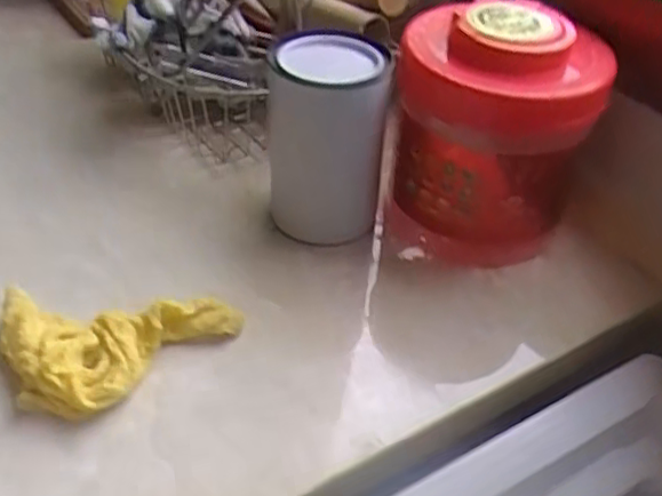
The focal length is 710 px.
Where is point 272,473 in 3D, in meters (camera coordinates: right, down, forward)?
(-0.037, 0.143, 0.450)

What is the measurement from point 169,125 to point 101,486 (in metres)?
0.429

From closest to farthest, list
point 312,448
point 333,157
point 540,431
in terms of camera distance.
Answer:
1. point 312,448
2. point 540,431
3. point 333,157

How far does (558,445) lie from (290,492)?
0.200 m

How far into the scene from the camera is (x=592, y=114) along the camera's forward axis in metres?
0.556

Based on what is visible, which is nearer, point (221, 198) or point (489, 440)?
point (489, 440)

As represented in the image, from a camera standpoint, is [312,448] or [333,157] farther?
[333,157]

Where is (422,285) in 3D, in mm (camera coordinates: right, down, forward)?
(80, 33, 624)

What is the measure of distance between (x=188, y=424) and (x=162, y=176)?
11.58 inches

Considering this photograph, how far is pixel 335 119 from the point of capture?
580 millimetres

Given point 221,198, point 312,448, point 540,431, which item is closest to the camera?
point 312,448

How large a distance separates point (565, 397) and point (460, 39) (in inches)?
11.37

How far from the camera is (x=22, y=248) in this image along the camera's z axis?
592mm

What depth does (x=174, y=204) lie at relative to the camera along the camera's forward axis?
0.688 m

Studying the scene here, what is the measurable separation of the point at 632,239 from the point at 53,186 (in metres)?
0.567

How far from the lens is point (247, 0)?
69.3cm

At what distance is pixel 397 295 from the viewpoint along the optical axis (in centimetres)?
60.8

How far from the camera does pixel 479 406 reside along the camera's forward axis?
0.515 meters

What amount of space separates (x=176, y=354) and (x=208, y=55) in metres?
0.312

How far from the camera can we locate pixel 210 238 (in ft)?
2.078

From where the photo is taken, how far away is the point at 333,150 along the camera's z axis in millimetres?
606

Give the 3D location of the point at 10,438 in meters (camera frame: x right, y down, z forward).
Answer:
(-0.207, 0.123, 0.457)

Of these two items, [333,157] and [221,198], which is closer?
[333,157]
